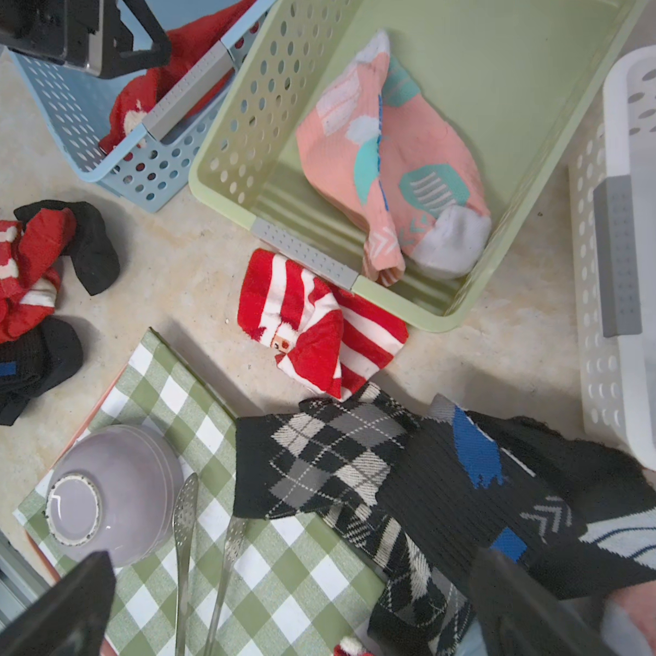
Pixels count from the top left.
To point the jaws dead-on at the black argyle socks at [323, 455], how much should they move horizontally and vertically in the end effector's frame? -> Right 0.7 inches / down 3.6 inches.
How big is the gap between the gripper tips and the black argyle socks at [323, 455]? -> Around 6.6 inches.
